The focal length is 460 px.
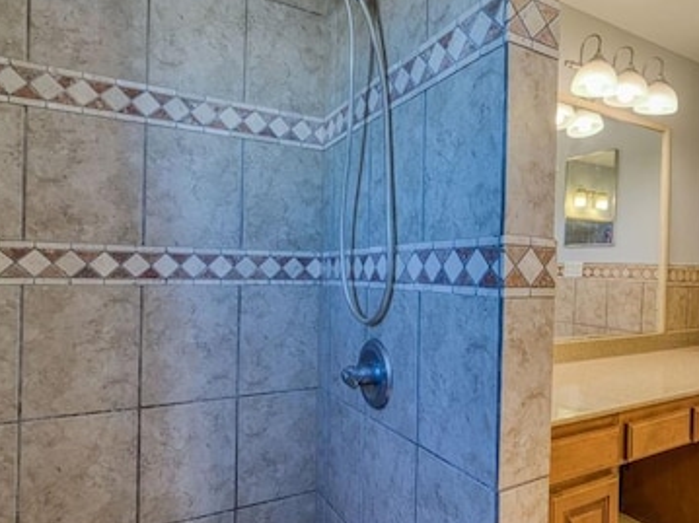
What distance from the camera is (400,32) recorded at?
3.79 ft

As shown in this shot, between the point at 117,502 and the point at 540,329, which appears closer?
the point at 540,329

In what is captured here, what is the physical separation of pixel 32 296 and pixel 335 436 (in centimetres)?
88

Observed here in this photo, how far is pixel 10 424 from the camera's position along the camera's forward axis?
124cm

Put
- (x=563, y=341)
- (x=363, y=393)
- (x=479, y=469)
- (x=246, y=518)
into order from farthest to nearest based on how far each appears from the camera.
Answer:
1. (x=563, y=341)
2. (x=246, y=518)
3. (x=363, y=393)
4. (x=479, y=469)

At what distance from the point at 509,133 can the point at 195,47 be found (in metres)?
1.03

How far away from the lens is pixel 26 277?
1.26m

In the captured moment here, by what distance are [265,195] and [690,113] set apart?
236cm

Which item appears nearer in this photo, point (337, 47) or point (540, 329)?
point (540, 329)

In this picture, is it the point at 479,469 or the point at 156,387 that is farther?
the point at 156,387

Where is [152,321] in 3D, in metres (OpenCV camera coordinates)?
(-0.53, 0.17, 1.37)

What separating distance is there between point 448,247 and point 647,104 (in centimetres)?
173

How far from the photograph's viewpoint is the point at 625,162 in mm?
2112

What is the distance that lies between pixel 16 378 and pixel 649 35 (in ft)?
9.22

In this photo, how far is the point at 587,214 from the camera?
2.02 m

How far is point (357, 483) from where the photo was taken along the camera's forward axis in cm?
128

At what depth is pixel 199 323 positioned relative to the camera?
1417 mm

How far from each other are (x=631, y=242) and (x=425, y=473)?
174cm

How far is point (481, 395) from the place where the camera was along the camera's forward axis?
83 cm

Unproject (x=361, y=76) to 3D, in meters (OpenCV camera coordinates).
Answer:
(0.05, -0.53, 1.34)

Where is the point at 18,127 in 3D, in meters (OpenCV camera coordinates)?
(-0.79, -0.32, 1.25)

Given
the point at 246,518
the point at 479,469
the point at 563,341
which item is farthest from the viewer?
the point at 563,341

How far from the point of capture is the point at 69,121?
129 cm
